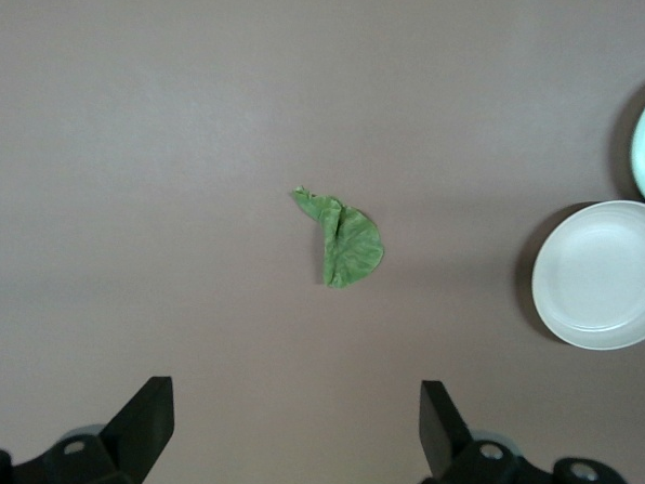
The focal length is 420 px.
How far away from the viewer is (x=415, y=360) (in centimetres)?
58.5

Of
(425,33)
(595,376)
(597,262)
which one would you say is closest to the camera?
(425,33)

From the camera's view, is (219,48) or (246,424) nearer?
(219,48)

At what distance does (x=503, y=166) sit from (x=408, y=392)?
1.098ft

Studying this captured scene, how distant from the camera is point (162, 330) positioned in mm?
586

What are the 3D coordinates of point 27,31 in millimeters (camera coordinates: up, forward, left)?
(261, 520, 367)

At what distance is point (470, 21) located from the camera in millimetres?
505

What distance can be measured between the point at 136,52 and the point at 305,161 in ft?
0.820

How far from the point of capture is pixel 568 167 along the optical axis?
53.2 centimetres

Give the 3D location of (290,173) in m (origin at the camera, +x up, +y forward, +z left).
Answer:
(0.088, 0.544, 0.041)

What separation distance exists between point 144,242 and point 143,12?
0.944ft

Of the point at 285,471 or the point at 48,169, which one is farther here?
the point at 285,471

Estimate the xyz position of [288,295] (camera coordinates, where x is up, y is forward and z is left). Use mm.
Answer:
(-72, 573, 47)

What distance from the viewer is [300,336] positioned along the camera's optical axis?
58.3cm

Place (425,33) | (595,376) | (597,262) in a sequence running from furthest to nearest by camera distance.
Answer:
1. (595,376)
2. (597,262)
3. (425,33)

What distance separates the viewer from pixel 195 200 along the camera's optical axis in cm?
55.3

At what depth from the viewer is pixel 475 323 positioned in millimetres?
573

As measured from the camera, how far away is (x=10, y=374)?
60.3cm

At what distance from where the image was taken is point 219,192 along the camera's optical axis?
55.0cm

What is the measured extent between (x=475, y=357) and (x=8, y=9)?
29.60 inches

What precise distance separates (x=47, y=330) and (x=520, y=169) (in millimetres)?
682

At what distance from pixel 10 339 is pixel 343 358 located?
0.476 metres

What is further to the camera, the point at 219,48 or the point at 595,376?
the point at 595,376
